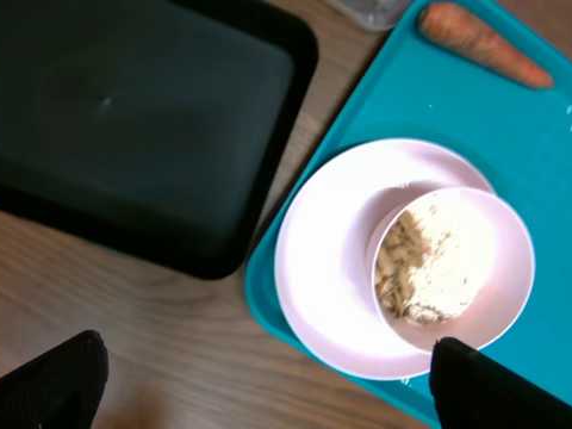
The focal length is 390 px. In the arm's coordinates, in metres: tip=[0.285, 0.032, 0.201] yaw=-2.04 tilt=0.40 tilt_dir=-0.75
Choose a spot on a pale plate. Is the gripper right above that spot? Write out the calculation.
Pale plate: at (390, 171)
Where the gripper would land: (237, 239)
Offset right in the picture ≈ 0.116 m
Offset up in the picture ≈ 0.054 m
Picture right, in the arm's axes = (cos(yaw), sin(yaw)) = (cos(-2.04), sin(-2.04)) = (-0.452, -0.892)
Picture up, in the arm's axes = (-sin(yaw), cos(yaw)) = (0.892, -0.452)
Move = offset right · picture right + offset up · picture up = 0.116 · (-0.452, -0.892) + 0.054 · (0.892, -0.452) = (-0.004, -0.128) m
New position = tip + move = (0.285, 0.032) + (-0.004, -0.128) = (0.281, -0.096) m
Distance to move = √((-0.004)² + (-0.128)²) = 0.128 m
Lined up (within 0.02 m)? 0.128 ≥ 0.02, so no
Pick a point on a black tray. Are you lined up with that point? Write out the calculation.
Black tray: at (93, 113)
Where the gripper would land: (237, 239)
Offset right in the picture ≈ -0.105 m
Offset up in the picture ≈ 0.092 m
Picture right, in the arm's axes = (cos(yaw), sin(yaw)) = (cos(-2.04), sin(-2.04)) = (-0.452, -0.892)
Picture up, in the arm's axes = (-sin(yaw), cos(yaw)) = (0.892, -0.452)
Move = offset right · picture right + offset up · picture up = -0.105 · (-0.452, -0.892) + 0.092 · (0.892, -0.452) = (0.130, 0.052) m
New position = tip + move = (0.285, 0.032) + (0.130, 0.052) = (0.415, 0.084) m
Distance to move = √(0.130² + 0.052²) = 0.140 m
Lined up (within 0.02 m)? 0.140 ≥ 0.02, so no
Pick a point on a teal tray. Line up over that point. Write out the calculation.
Teal tray: at (557, 143)
Where the gripper would land: (237, 239)
Offset right in the picture ≈ 0.263 m
Offset up in the picture ≈ 0.080 m
Picture right, in the arm's axes = (cos(yaw), sin(yaw)) = (cos(-2.04), sin(-2.04)) = (-0.452, -0.892)
Picture up, in the arm's axes = (-sin(yaw), cos(yaw)) = (0.892, -0.452)
Move = offset right · picture right + offset up · picture up = 0.263 · (-0.452, -0.892) + 0.080 · (0.892, -0.452) = (-0.048, -0.271) m
New position = tip + move = (0.285, 0.032) + (-0.048, -0.271) = (0.237, -0.239) m
Distance to move = √((-0.048)² + (-0.271)²) = 0.275 m
Lined up to begin with (within 0.02 m)? 0.275 ≥ 0.02, so no
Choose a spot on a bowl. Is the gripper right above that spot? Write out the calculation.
Bowl: at (503, 255)
Where the gripper would land: (237, 239)
Offset right in the picture ≈ 0.200 m
Offset up in the picture ≈ -0.010 m
Picture right, in the arm's axes = (cos(yaw), sin(yaw)) = (cos(-2.04), sin(-2.04)) = (-0.452, -0.892)
Picture up, in the arm's axes = (-sin(yaw), cos(yaw)) = (0.892, -0.452)
Move = offset right · picture right + offset up · picture up = 0.200 · (-0.452, -0.892) + (-0.010) · (0.892, -0.452) = (-0.099, -0.174) m
New position = tip + move = (0.285, 0.032) + (-0.099, -0.174) = (0.186, -0.142) m
Distance to move = √((-0.099)² + (-0.174)²) = 0.200 m
Lined up (within 0.02 m)? 0.200 ≥ 0.02, so no
